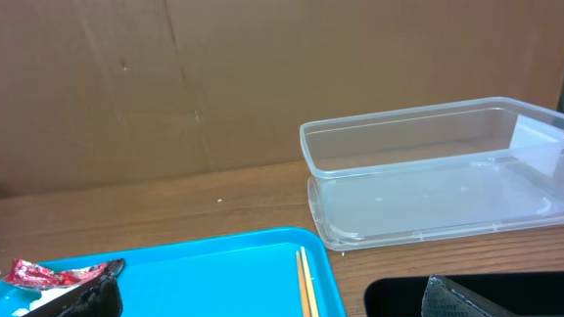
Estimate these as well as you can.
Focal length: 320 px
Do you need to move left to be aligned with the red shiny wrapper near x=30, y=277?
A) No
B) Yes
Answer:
B
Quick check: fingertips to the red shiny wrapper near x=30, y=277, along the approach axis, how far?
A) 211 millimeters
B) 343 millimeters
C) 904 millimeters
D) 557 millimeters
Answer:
A
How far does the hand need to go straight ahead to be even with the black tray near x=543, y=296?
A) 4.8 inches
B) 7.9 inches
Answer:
A
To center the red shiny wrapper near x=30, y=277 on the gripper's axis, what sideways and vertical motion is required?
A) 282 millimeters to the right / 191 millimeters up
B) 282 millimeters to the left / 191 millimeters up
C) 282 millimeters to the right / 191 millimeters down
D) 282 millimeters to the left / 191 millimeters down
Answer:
D
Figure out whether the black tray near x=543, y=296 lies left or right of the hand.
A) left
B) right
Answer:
B
